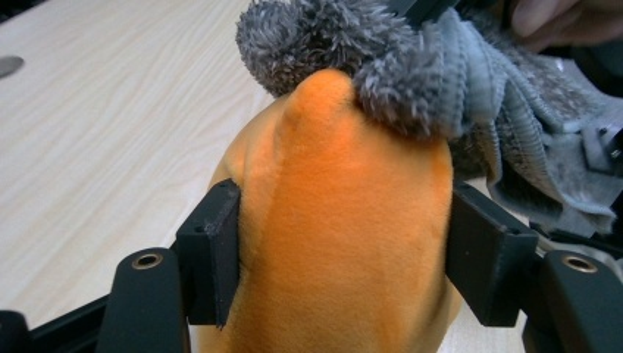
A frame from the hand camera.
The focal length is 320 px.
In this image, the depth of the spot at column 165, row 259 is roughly 0.065 meters.
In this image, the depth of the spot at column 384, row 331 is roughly 0.079 meters.
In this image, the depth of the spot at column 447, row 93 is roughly 0.087 meters.
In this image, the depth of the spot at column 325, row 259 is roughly 0.079 meters.
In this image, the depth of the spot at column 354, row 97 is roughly 0.083 meters.
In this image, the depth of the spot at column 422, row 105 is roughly 0.085 meters.
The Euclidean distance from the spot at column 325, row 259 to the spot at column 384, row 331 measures 0.023 meters.
